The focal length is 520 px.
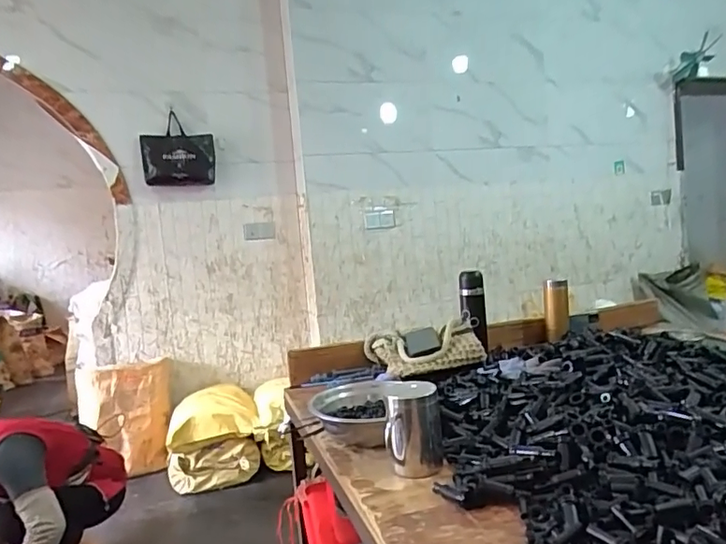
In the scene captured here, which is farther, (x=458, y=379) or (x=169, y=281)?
(x=169, y=281)

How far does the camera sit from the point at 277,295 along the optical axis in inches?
109.00

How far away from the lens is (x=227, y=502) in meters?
2.129

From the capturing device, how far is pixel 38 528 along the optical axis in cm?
148.6

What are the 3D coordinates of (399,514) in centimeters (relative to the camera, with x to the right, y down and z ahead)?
(4.6, 30.0, 64.8)

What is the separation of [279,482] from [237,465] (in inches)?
7.62

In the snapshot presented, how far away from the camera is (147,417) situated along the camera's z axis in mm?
2416

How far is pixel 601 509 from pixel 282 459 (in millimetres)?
1924

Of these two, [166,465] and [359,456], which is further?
[166,465]

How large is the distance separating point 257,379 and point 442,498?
7.208 feet

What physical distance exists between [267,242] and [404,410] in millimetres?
2153

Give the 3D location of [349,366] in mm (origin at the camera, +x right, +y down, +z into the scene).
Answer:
(-33, 229, 1267)

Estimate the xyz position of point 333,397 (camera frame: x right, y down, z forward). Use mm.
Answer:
(-55, 236, 984)

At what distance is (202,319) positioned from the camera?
2.695 m

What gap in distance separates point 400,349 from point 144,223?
1.864 m

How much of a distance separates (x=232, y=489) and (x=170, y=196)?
4.564 ft

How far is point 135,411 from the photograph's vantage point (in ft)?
7.917

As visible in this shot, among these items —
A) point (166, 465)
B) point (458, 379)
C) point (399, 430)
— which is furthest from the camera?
point (166, 465)

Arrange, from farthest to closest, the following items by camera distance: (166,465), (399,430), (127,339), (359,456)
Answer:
1. (127,339)
2. (166,465)
3. (359,456)
4. (399,430)

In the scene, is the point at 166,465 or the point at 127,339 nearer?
the point at 166,465

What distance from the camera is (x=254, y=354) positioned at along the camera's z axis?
275.9 cm

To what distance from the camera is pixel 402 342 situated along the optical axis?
1261 millimetres

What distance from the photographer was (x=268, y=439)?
2.257 m
